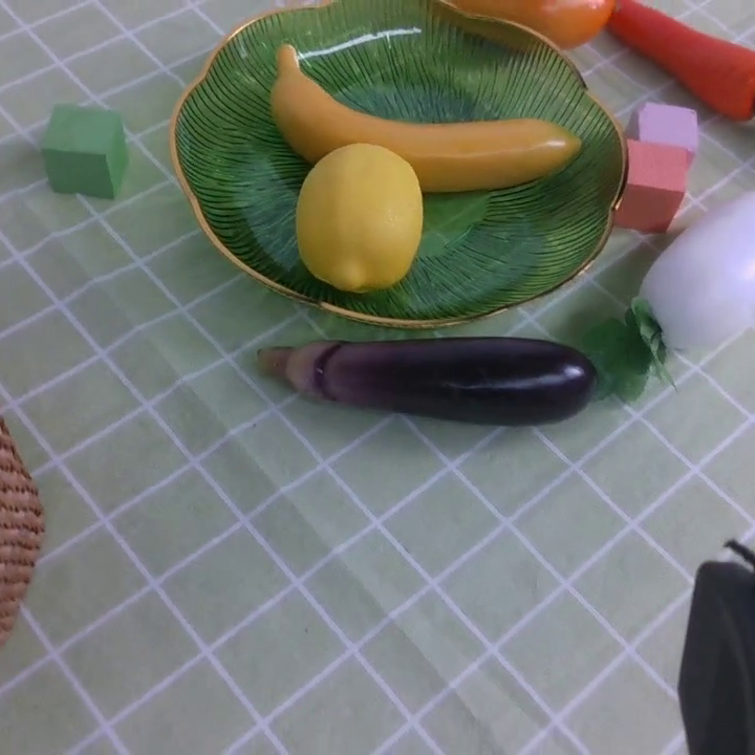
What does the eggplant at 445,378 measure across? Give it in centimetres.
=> About 3.8 cm.
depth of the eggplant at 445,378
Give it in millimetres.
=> I'd estimate 436 mm.
